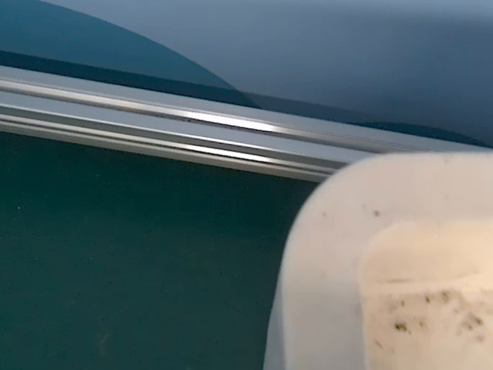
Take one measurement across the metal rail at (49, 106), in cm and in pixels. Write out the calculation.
Physical size ≈ 3.9 cm
Endpoints: (45, 136), (55, 75)
Size in the image = sqrt((55 - 45)^2 + (136 - 75)^2) = 62 px
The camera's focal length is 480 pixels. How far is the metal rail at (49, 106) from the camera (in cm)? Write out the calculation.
Distance = focal length * physical size / size in the image = 480 * 3.9 / 62 = 30.2 cm
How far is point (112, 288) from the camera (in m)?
0.35
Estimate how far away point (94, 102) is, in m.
0.32
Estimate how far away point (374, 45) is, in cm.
31.1
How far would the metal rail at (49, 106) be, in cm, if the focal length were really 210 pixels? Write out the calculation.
Distance = focal length * physical size / size in the image = 210 * 3.9 / 62 = 13.2 cm
